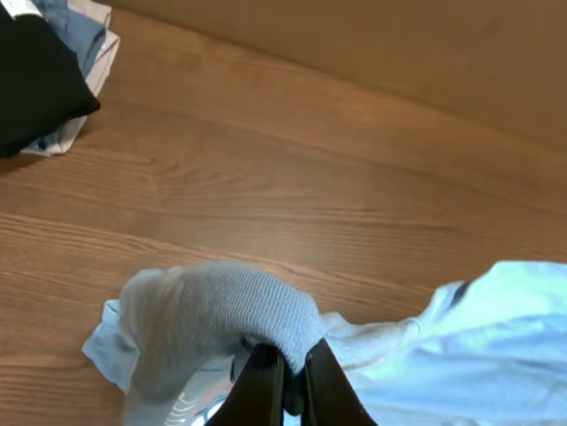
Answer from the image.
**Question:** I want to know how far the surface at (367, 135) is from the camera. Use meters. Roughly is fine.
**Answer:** Approximately 0.70 m.

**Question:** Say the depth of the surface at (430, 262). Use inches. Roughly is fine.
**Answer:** Approximately 25 in.

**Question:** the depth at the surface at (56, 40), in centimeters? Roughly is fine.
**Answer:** Approximately 45 cm.

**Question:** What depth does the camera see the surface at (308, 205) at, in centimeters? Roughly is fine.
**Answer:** Approximately 62 cm.

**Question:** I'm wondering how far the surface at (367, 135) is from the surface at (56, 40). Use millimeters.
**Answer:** Approximately 488 mm.

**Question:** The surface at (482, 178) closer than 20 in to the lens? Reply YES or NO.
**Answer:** NO.

